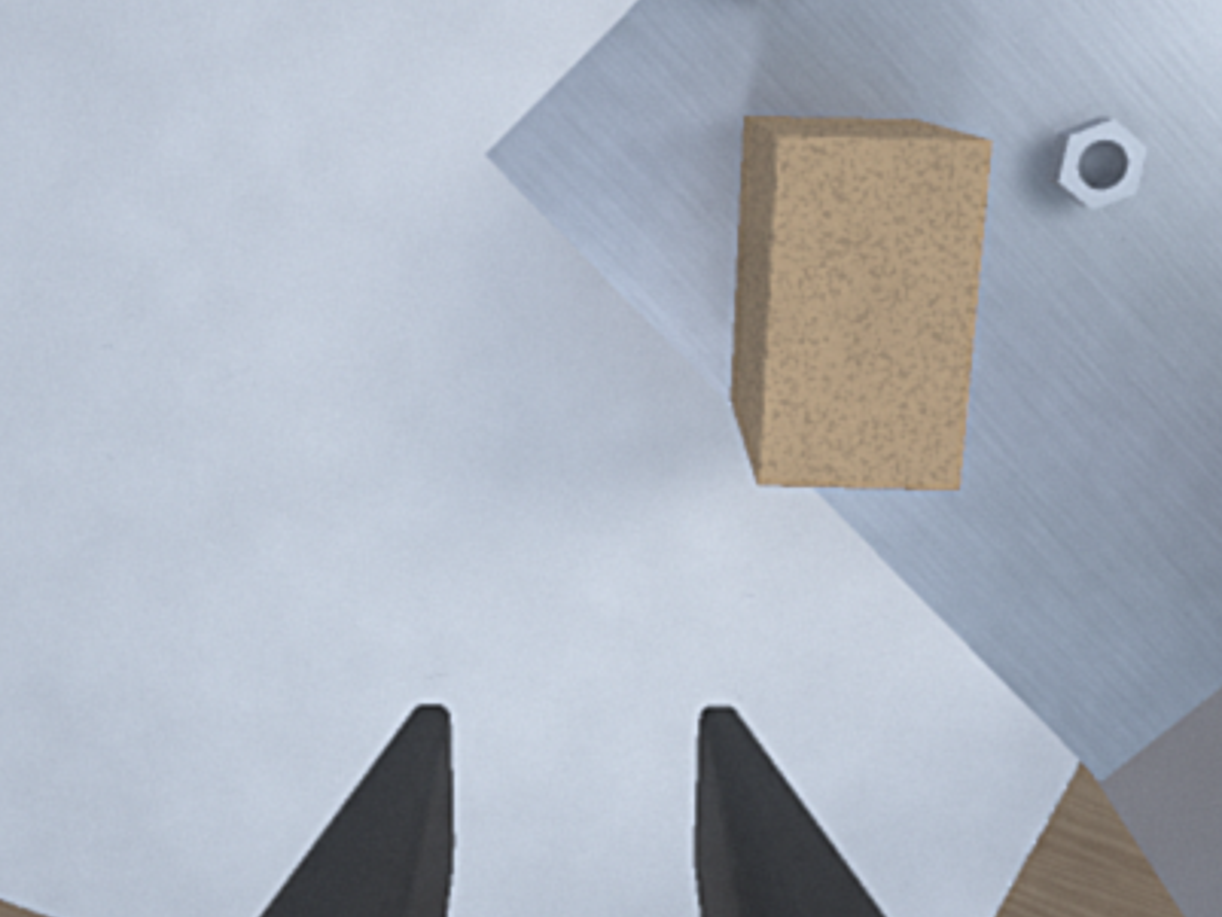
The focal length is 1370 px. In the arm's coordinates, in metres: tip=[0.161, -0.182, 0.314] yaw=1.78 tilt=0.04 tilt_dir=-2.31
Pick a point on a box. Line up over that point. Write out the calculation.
Box: pixel (857, 300)
Going straight down, the gripper lands at: (604, 212)
Error right in the image: about 0.070 m
Error up in the image: about -0.011 m
Image right, in the arm's axes = (cos(yaw), sin(yaw)) = (cos(1.78), sin(1.78)) = (-0.208, 0.978)
Image up, in the arm's axes = (-sin(yaw), cos(yaw)) = (-0.978, -0.208)
Move = error right * image right + error up * image up = 0.070 * (-0.208, 0.978) + (-0.011) * (-0.978, -0.208) = (-0.004, 0.071) m
New position = tip + move = (0.161, -0.182) + (-0.004, 0.071) = (0.157, -0.111) m
Distance to move = sqrt((-0.004)^2 + 0.071^2) = 0.071 m
Lined up to begin with (within 0.02 m)? 0.071 >= 0.02, so no
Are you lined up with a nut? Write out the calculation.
Nut: pixel (1119, 175)
Going straight down, the gripper lands at: (604, 212)
Error right in the image: about 0.170 m
Error up in the image: about 0.015 m
Image right, in the arm's axes = (cos(yaw), sin(yaw)) = (cos(1.78), sin(1.78)) = (-0.208, 0.978)
Image up, in the arm's axes = (-sin(yaw), cos(yaw)) = (-0.978, -0.208)
Move = error right * image right + error up * image up = 0.170 * (-0.208, 0.978) + 0.015 * (-0.978, -0.208) = (-0.050, 0.163) m
New position = tip + move = (0.161, -0.182) + (-0.050, 0.163) = (0.111, -0.019) m
Distance to move = sqrt((-0.050)^2 + 0.163^2) = 0.170 m
Lined up (within 0.02 m)? 0.170 >= 0.02, so no
